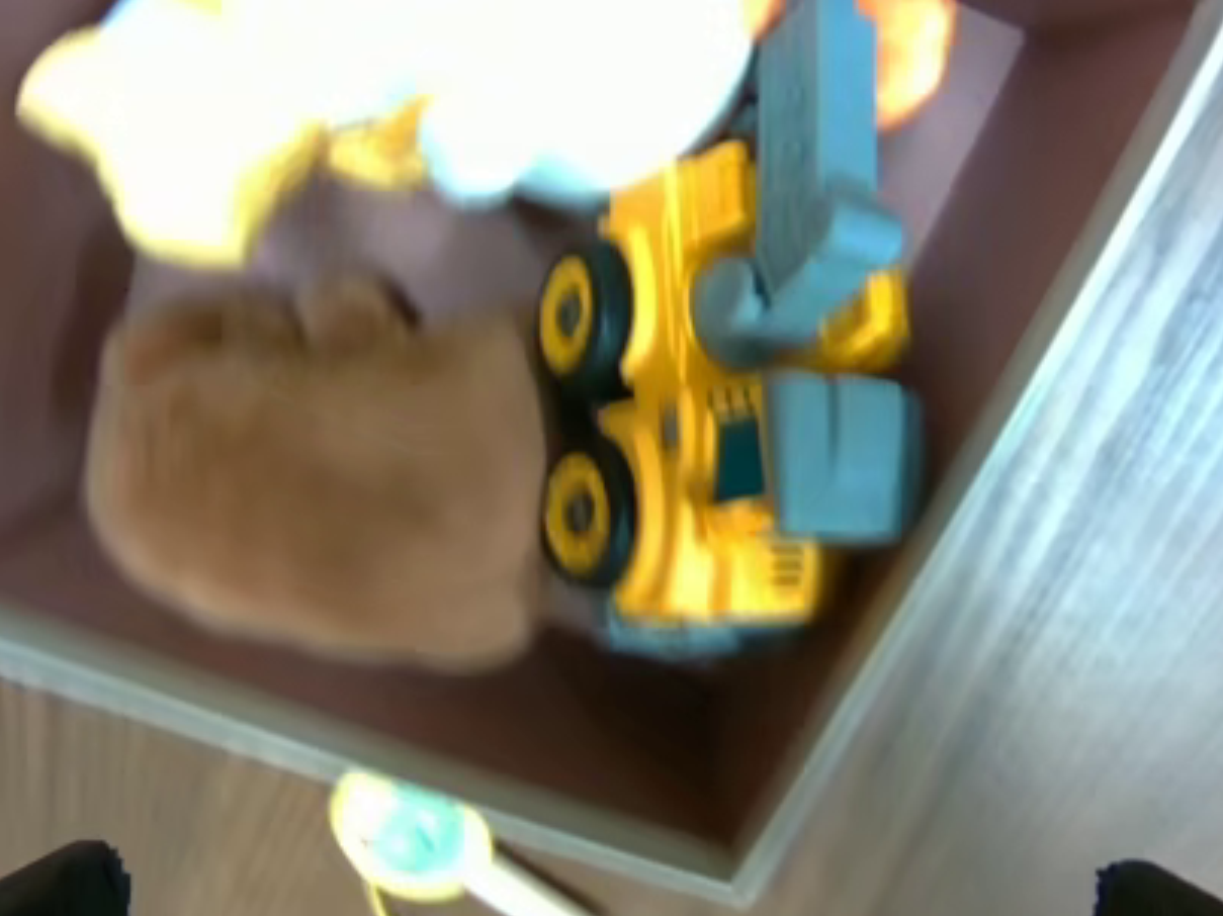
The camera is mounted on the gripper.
The brown plush less wide than 3 inches? Answer yes or no.
Answer: no
